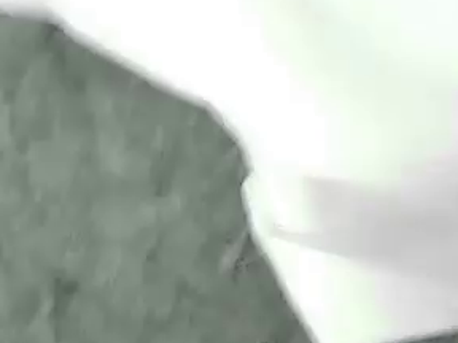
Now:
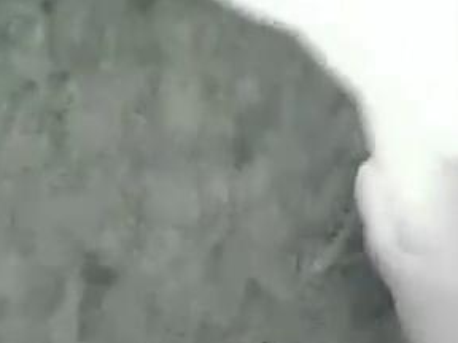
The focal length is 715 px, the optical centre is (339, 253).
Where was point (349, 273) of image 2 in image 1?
[253, 266]
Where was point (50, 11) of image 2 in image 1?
[11, 99]
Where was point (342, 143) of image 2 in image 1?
[232, 170]
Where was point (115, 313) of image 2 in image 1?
[79, 316]
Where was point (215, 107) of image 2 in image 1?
[137, 153]
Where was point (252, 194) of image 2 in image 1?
[171, 214]
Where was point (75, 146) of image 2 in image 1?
[38, 193]
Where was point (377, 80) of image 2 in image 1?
[251, 122]
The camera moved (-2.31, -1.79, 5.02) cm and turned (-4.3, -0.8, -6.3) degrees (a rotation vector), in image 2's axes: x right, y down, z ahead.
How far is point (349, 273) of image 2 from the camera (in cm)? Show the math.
Match in image 1: (253, 266)
Lens distortion: small
Corrected for the turn = (253, 266) rotated by (4.3, 0.8, 6.3) degrees = (265, 203)
Shift in x = 265 - 349 = -84 px
Pixels from centre = 265 - 339 = -74 px
Depth = (focal length · move right - pixels from centre · move ahead) / shift = (715 · (-2.31) - (-74) · 5.02) / (-84) = (-1651.65 - (-371.48)) / (-84) = -1280.17 / (-84) = 15.2 cm
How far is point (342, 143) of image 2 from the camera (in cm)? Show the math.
Match in image 1: (232, 170)
Lens distortion: small
Corrected for the turn = (232, 170) rotated by (4.3, 0.8, 6.3) degrees = (254, 104)
Shift in x = 254 - 342 = -88 px
Pixels from centre = 254 - 339 = -85 px
Depth = (focal length · move right - pixels from centre · move ahead) / shift = (715 · (-2.31) - (-85) · 5.02) / (-88) = (-1651.65 - (-426.7)) / (-88) = -1224.95 / (-88) = 13.9 cm
